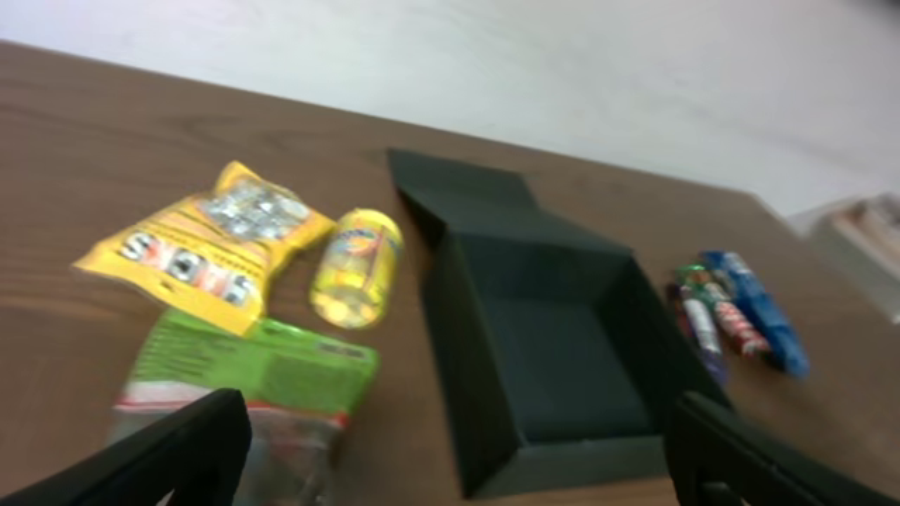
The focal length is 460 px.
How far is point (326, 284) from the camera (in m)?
0.33
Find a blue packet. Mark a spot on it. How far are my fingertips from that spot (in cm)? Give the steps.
Where the fingertips would meet: pixel (448, 415), depth ≈ 9.5 cm
Blue packet: pixel (754, 302), depth ≈ 55.9 cm
Forward = object depth − fingertip depth = 55.9 − 9.5 = 46.4 cm
Right of the fingertips ≈ 37.3 cm
Down from the fingertips ≈ 2.7 cm
Total distance = √(forward² + right² + down²) = √(46.4² + 37.3² + 2.7²) = 59.6 cm
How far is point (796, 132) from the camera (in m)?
0.89
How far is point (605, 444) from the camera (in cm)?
27.9
